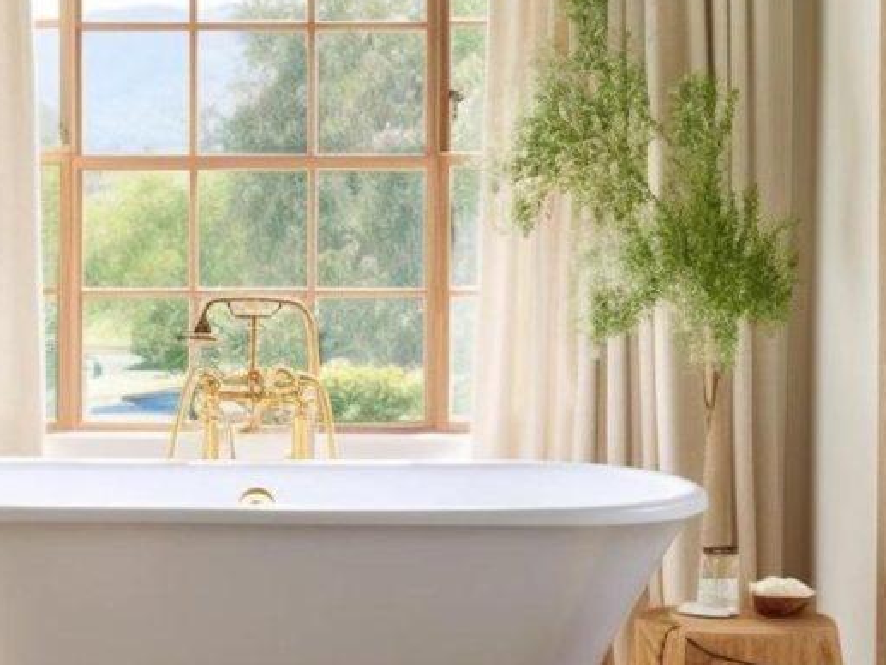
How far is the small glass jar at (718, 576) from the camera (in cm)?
372.1
